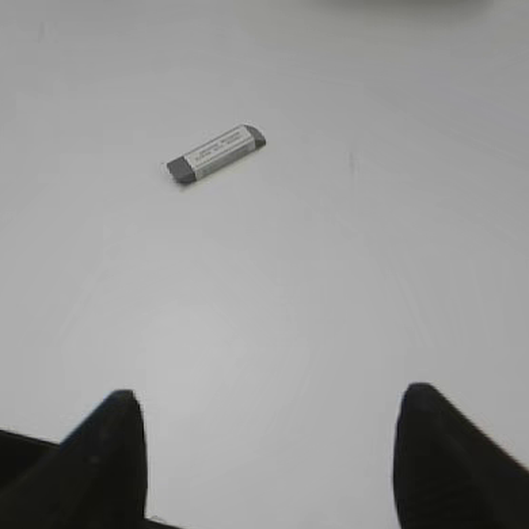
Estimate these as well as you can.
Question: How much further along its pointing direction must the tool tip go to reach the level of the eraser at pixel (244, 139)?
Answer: About 31.8 cm, forward only.

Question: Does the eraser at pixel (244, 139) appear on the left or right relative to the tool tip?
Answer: That's left.

